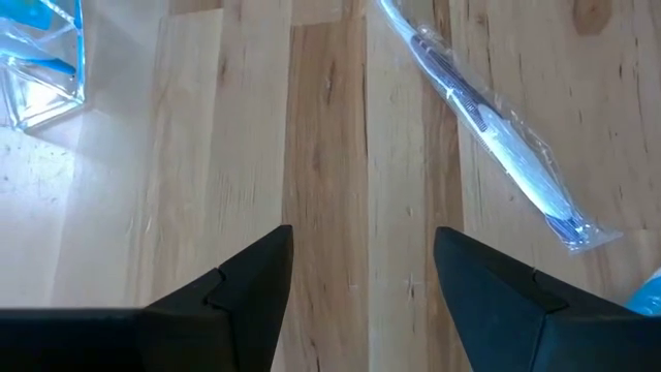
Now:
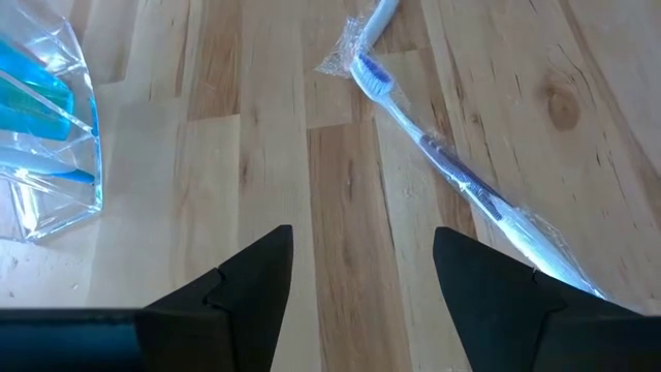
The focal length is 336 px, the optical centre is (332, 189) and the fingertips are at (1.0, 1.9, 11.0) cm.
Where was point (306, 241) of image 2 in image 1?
[277, 142]
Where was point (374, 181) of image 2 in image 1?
[356, 85]
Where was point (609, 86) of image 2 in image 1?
out of view
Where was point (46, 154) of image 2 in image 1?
[32, 43]
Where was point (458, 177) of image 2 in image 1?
[446, 83]
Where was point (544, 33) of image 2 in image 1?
out of view
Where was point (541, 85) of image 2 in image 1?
out of view
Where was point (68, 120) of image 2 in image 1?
[51, 9]
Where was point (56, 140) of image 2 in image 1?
[39, 28]
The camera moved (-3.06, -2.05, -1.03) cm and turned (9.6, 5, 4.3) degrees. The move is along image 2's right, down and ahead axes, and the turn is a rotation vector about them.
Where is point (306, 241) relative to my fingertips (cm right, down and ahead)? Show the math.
In image 1: (277, 142)
Lens distortion: small
Corrected for the turn = (277, 142) rotated by (-9.6, -5, -4.3) degrees = (246, 204)
Disparity in x = 246 - 306 = -60 px
Pixels from centre = 246 - 332 = -86 px
Depth = (focal length × move right - pixels from centre × move ahead) / disparity = (336 × (-3.06) - (-86) × (-1.03)) / (-60) = (-1028.16 - 88.58) / (-60) = -1116.74 / (-60) = 18.6 cm
Right of the camera = (x - centre x) × depth / focal length = (306 - 332) × 18.6 / 336 = -1.4 cm
Down from the camera = (y - centre y) × depth / focal length = (241 - 189) × 18.6 / 336 = 2.9 cm
From the fingertips = (right, down, depth) - fingertips = (-1.4, 2.9, 18.6) - (1.0, 1.9, 11.0) = (-2.4, 1.0, 7.6) cm
Between the fingers? no
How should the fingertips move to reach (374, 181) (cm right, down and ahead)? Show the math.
In image 1: (356, 85)
Lens distortion: small
Corrected for the turn = (356, 85) rotated by (-9.6, -5, -4.3) degrees = (321, 144)
Disparity in x = 321 - 374 = -53 px
Pixels from centre = 321 - 332 = -11 px
Depth = (focal length × move right - pixels from centre × move ahead) / disparity = (336 × (-3.06) - (-11) × (-1.03)) / (-53) = (-1028.16 - 11.33) / (-53) = -1039.49 / (-53) = 19.6 cm
Right of the camera = (x - centre x) × depth / focal length = (374 - 332) × 19.6 / 336 = 2.5 cm
Down from the camera = (y - centre y) × depth / focal length = (181 - 189) × 19.6 / 336 = -0.5 cm
From the fingertips = (right, down, depth) - fingertips = (2.5, -0.5, 19.6) - (1.0, 1.9, 11.0) = (1.5, -2.4, 8.6) cm
Between the fingers? no
